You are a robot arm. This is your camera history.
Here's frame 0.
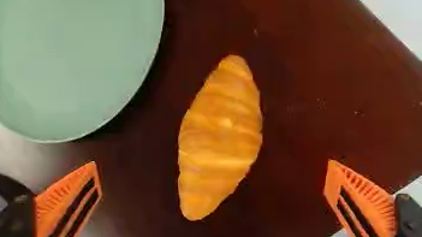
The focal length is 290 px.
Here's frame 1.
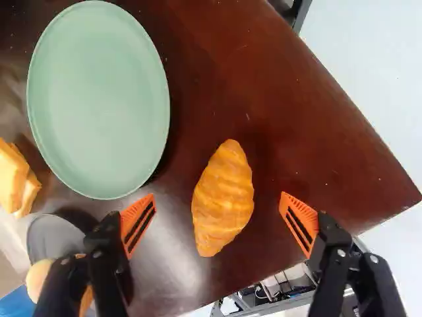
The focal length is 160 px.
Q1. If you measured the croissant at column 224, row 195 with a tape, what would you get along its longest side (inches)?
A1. 4.6

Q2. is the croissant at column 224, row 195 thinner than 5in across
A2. Yes

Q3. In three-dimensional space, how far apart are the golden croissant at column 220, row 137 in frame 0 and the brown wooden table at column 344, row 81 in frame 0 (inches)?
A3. 4.6

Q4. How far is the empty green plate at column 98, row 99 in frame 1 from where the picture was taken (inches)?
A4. 8.4

